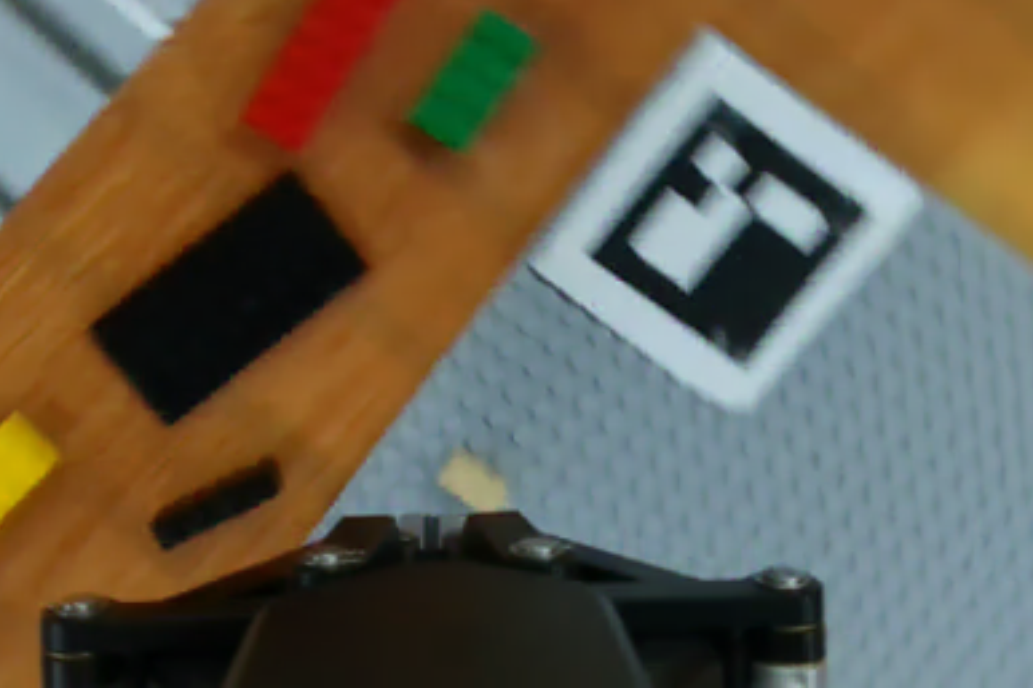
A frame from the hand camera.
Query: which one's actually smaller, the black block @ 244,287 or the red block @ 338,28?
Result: red block
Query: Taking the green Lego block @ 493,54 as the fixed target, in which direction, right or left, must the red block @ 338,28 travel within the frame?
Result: right
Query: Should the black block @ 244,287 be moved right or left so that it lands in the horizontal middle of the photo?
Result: right
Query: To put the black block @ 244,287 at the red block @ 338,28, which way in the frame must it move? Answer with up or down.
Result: up
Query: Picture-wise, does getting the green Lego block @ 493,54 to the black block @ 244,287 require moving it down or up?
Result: down
